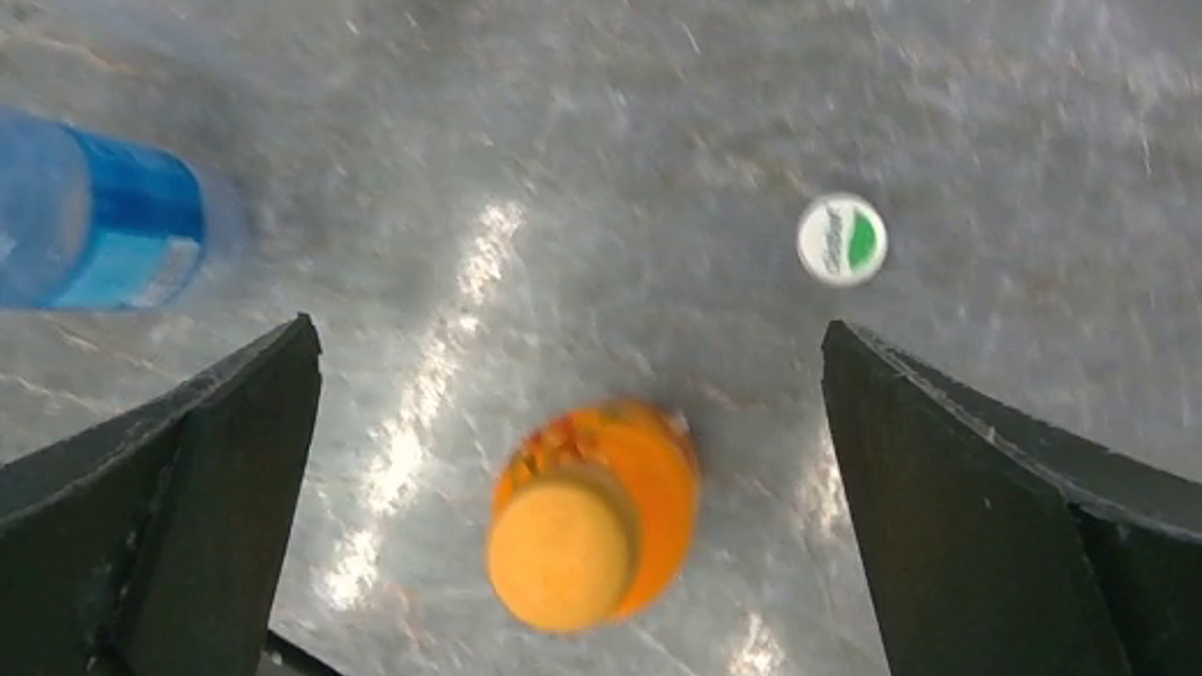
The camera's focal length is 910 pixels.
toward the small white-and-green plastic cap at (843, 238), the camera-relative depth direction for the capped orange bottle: farther
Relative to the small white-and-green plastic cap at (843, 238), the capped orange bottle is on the left in the image.
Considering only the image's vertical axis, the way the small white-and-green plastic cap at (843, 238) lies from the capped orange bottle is up.
